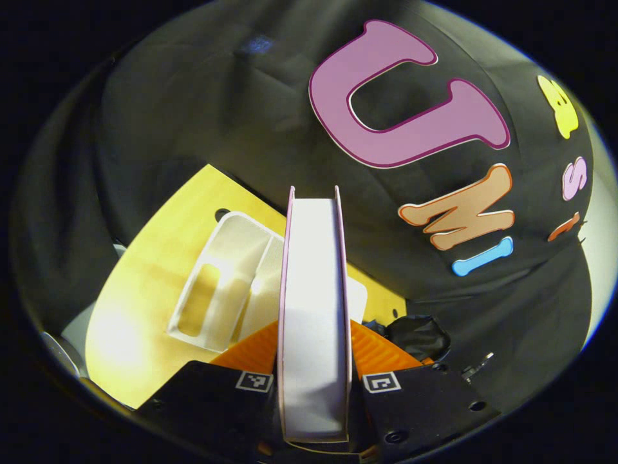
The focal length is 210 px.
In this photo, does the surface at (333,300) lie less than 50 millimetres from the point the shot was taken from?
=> nope
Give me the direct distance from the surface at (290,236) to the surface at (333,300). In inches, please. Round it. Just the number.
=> 2
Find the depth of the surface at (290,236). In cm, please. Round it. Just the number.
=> 14
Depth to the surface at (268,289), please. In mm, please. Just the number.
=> 412
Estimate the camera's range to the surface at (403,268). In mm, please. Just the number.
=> 694
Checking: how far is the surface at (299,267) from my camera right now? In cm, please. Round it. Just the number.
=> 12
